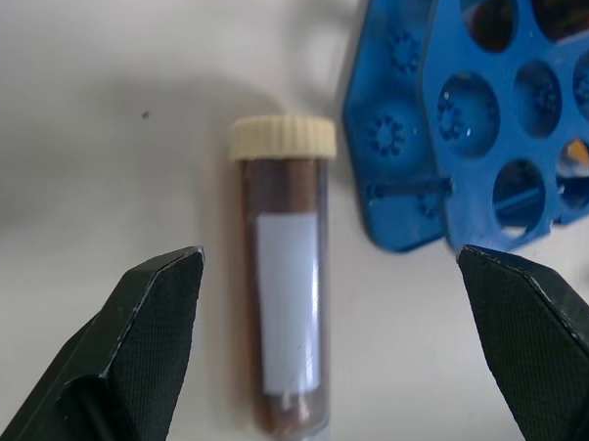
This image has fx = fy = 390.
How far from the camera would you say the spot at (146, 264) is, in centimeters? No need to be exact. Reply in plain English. From the viewpoint of this photo, the spot at (146, 264) is 8 cm away.
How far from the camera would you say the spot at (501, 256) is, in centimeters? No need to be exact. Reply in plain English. From the viewpoint of this photo, the spot at (501, 256) is 8 cm away.
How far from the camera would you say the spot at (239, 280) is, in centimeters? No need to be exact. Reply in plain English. From the viewpoint of this photo, the spot at (239, 280) is 14 cm away.
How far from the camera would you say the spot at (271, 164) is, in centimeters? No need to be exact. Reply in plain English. From the viewpoint of this photo, the spot at (271, 164) is 12 cm away.
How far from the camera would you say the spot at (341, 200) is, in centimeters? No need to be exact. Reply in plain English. From the viewpoint of this photo, the spot at (341, 200) is 16 cm away.
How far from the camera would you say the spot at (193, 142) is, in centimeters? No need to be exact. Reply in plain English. From the viewpoint of this photo, the spot at (193, 142) is 13 cm away.
